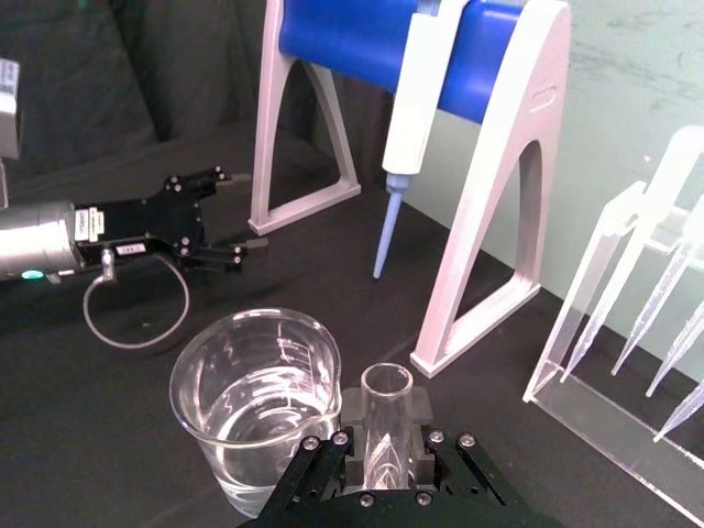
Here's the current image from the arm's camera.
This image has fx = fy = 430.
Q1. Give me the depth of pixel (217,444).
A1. Approx. 21.5 cm.

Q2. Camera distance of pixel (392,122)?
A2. Approx. 30.5 cm.

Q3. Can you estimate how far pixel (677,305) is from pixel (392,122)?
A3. Approx. 62.5 cm.

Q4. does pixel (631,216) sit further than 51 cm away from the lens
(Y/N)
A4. N.

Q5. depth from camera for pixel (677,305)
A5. Approx. 67.0 cm.

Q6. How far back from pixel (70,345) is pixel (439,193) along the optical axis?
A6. Approx. 59.0 cm.

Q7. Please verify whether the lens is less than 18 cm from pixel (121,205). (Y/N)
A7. N.

